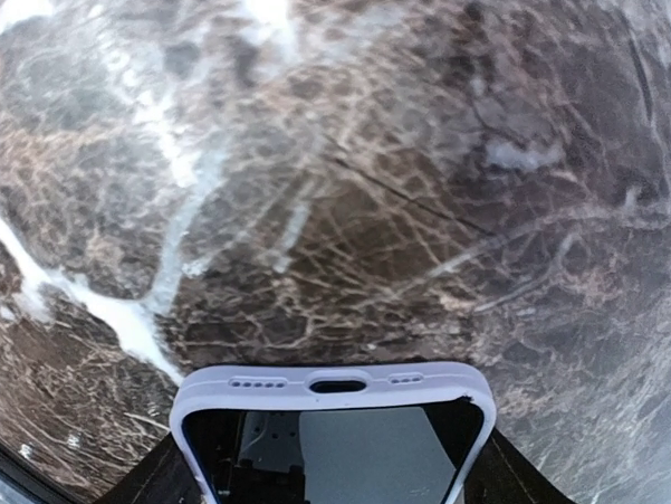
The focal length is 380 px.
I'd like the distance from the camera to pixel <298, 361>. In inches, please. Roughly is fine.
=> Approx. 3 inches
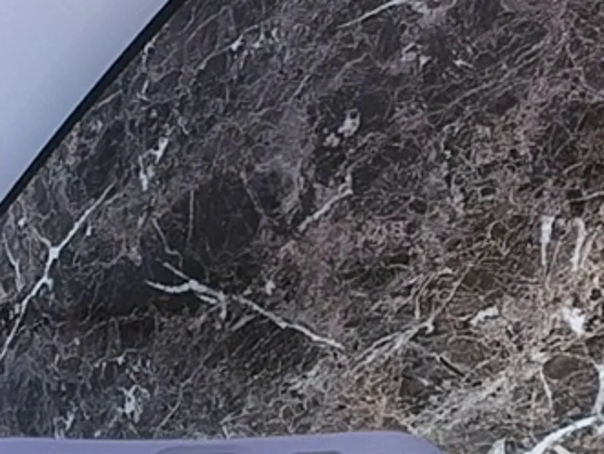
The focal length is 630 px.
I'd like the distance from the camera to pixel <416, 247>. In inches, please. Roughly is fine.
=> Approx. 13 inches
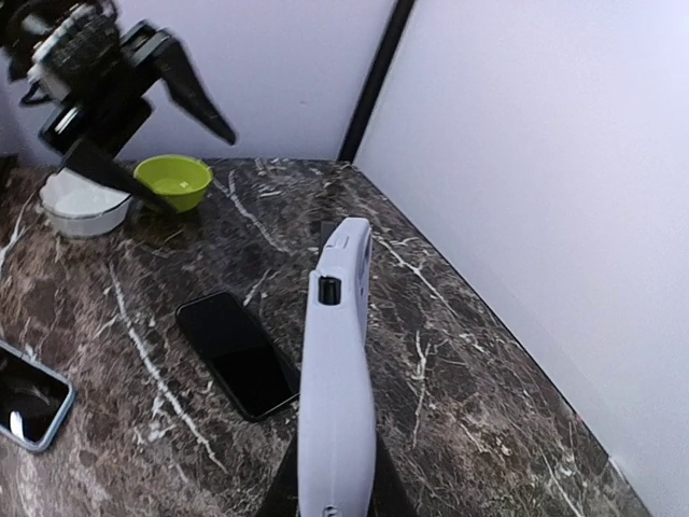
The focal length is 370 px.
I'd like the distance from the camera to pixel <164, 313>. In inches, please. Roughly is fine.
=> Approx. 14 inches
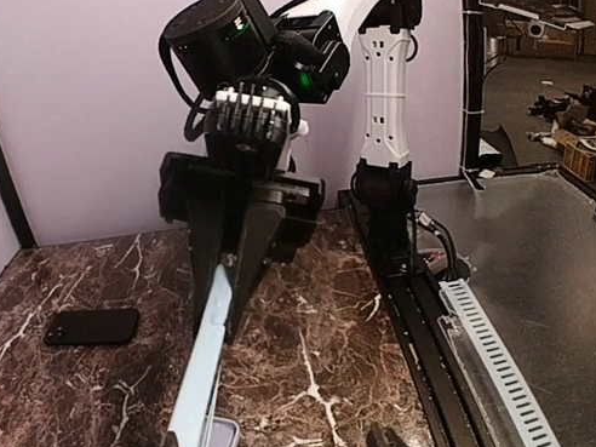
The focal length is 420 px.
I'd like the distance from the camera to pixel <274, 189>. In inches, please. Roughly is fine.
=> Approx. 10 inches
